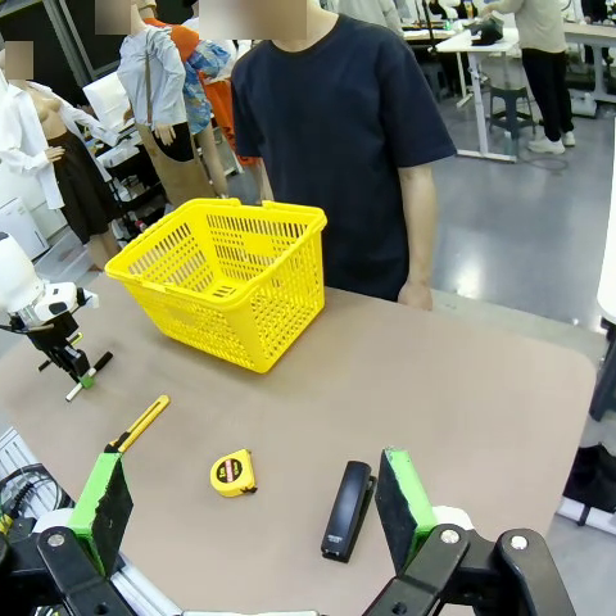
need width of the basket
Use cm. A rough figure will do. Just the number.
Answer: 34
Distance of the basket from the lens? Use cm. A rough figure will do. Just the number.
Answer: 99
